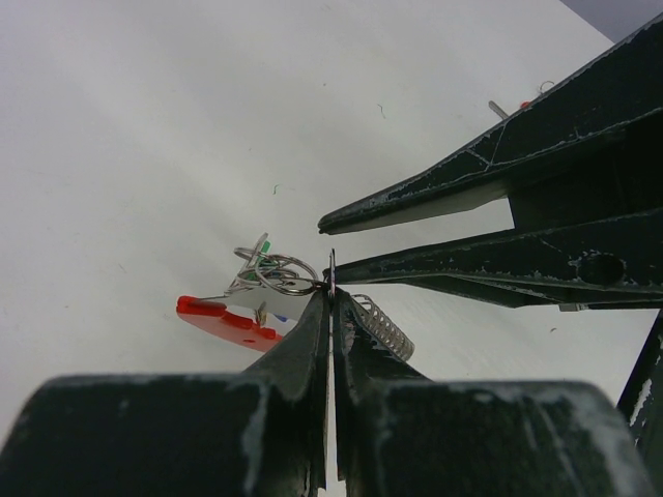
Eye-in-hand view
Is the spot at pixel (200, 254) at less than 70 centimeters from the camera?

yes

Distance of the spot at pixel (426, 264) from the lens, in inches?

4.6 inches

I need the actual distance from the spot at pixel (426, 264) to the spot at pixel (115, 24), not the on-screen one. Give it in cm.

37.2 centimeters

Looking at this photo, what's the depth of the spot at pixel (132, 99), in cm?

31.7 centimeters

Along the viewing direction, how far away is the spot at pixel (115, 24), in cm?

34.4 centimeters

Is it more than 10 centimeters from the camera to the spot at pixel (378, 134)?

yes

